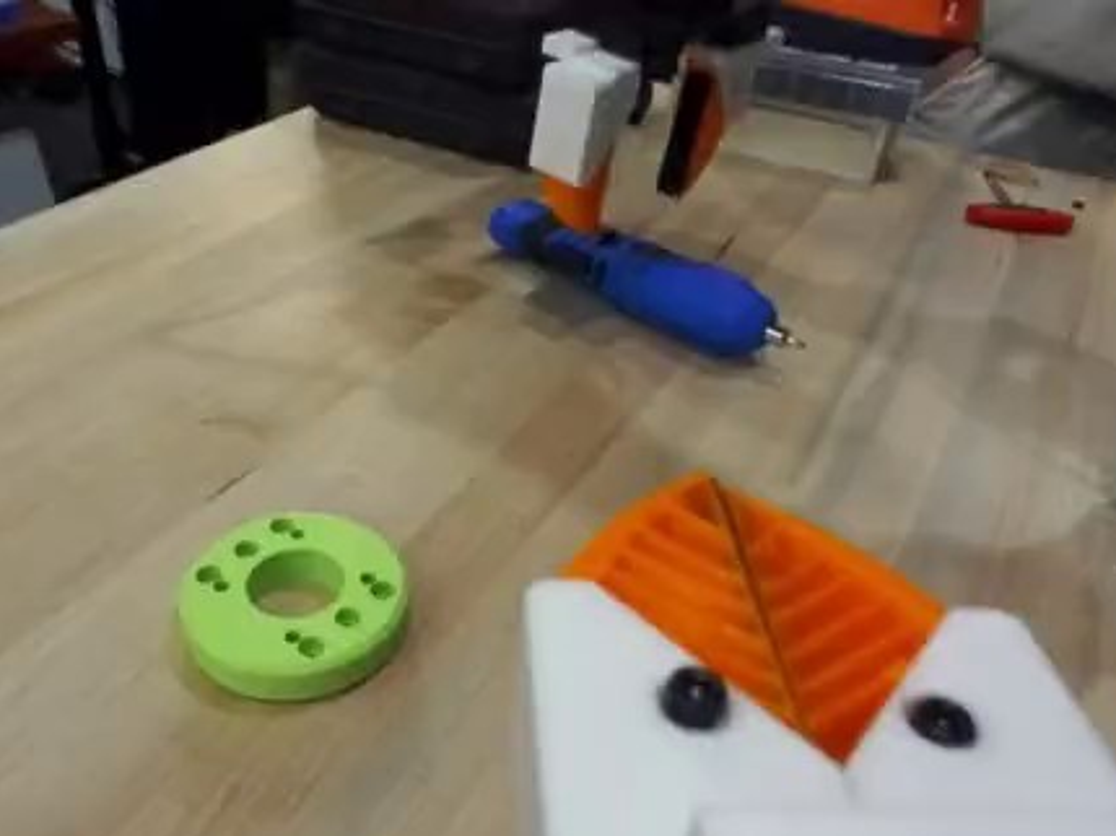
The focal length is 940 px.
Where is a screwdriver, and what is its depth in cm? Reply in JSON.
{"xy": [678, 294], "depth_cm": 54.7}
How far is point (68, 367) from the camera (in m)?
0.518
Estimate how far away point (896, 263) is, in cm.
67.4
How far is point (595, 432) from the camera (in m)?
0.495
